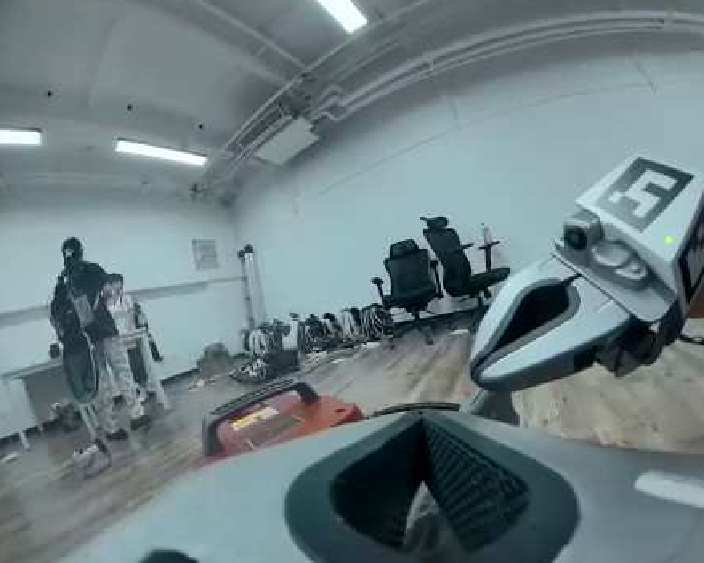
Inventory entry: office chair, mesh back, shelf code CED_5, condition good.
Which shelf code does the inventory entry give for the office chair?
The shelf code for the office chair is CED_5.
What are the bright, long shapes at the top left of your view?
They are ceiling lights.
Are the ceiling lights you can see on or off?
The ceiling lights are on.
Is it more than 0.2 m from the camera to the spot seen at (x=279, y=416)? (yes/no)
Yes.
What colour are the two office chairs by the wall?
The two office chairs are black.
